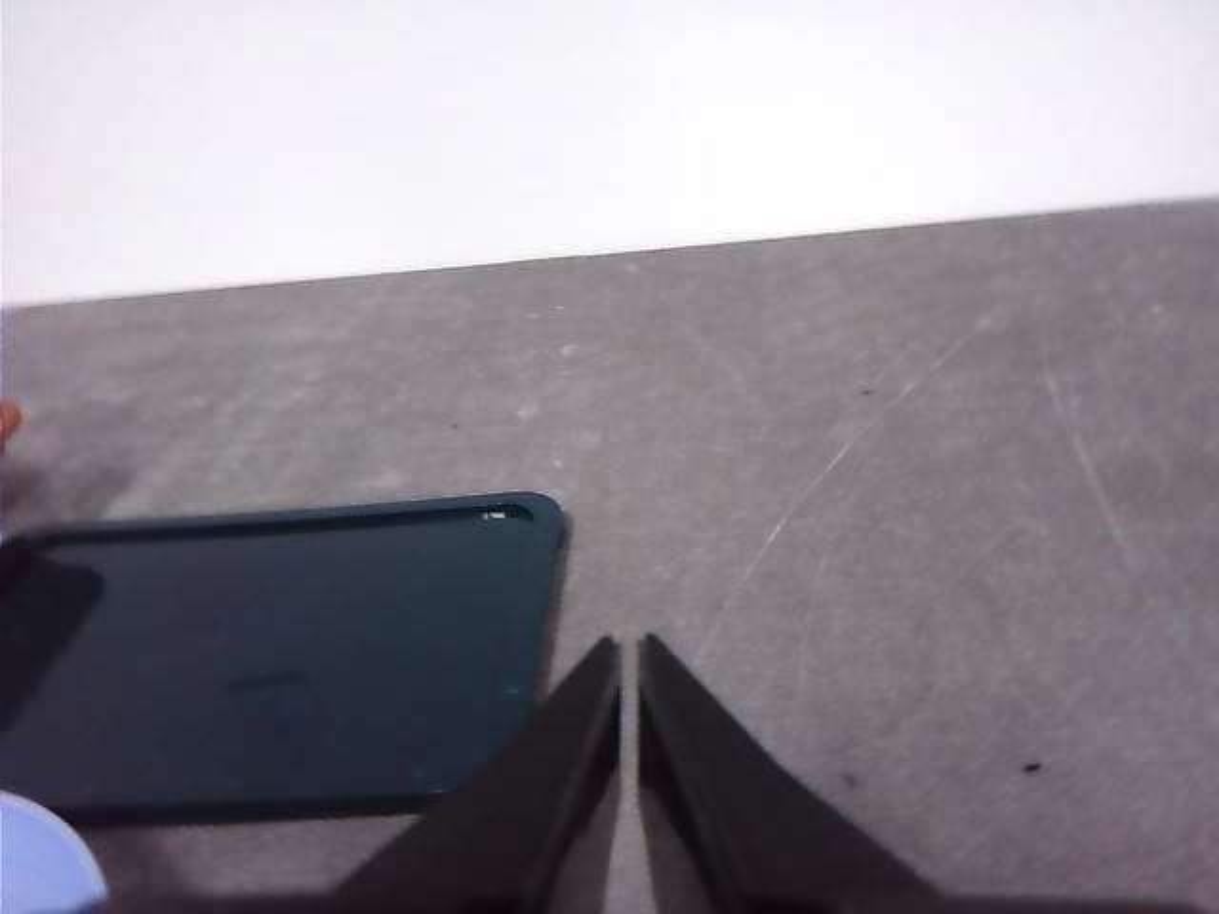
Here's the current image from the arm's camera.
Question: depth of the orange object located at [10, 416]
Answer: 41.1 centimetres.

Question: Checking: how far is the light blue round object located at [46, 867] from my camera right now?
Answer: 23.6 centimetres.

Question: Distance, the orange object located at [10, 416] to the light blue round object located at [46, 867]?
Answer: 25.7 centimetres.

